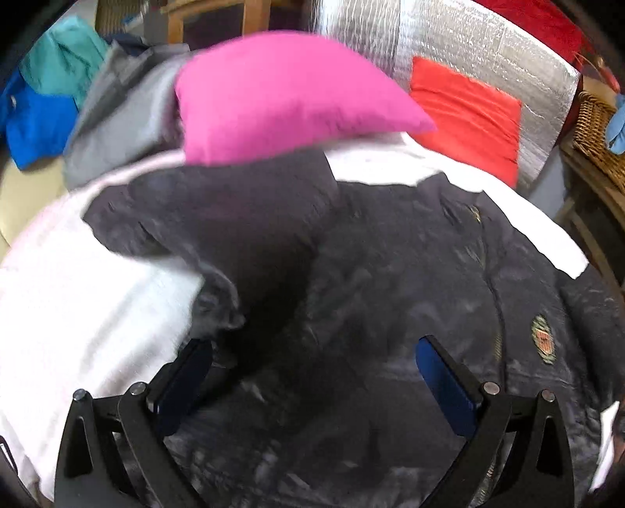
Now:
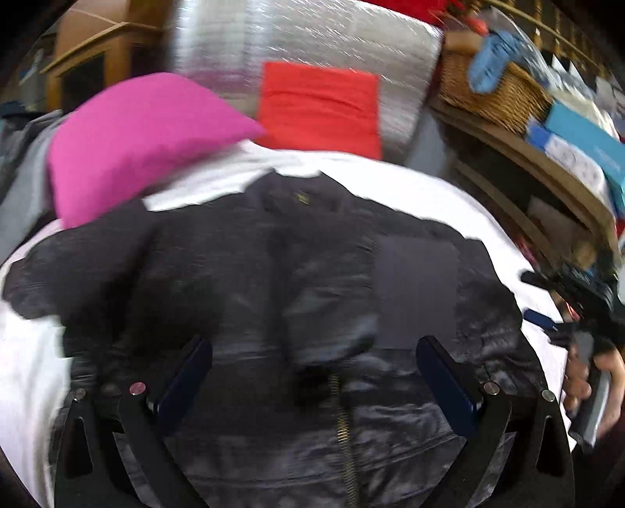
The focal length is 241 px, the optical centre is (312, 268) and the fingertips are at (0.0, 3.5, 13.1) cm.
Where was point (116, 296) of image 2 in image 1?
[287, 267]
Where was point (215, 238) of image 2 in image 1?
[400, 231]
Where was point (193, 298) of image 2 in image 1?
[374, 296]
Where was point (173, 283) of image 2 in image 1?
[356, 271]
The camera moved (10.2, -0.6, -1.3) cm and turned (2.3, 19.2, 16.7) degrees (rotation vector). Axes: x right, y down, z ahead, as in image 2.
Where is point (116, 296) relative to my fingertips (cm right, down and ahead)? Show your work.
Same point in image 1: (287, 267)
Lens distortion: too large to triangulate
Estimated depth ~ 15.1 cm
Right of the camera ~ -16.5 cm
Down from the camera ~ 2.3 cm
Offset = (right, down, depth) - fingertips = (-16.5, 2.3, 15.1) - (0.0, 3.5, 13.1) = (-16.5, -1.2, 2.0) cm
Is that point where the fingertips would close? no
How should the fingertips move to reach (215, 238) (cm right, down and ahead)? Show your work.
Same point in image 1: (400, 231)
Lens distortion: too large to triangulate
Estimated depth ~ 24.2 cm
Right of the camera ~ -10.5 cm
Down from the camera ~ -3.2 cm
Offset = (right, down, depth) - fingertips = (-10.5, -3.2, 24.2) - (0.0, 3.5, 13.1) = (-10.5, -6.7, 11.1) cm
Is that point where the fingertips would close? no
